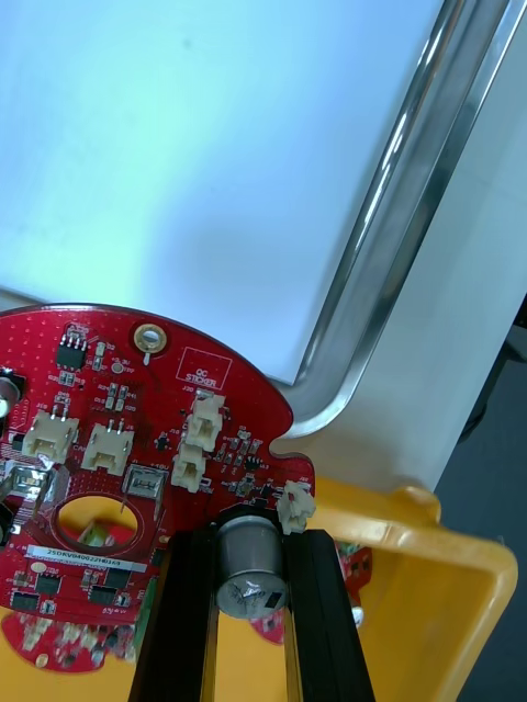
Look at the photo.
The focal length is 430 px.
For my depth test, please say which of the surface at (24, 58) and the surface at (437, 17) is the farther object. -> The surface at (437, 17) is the more distant one.
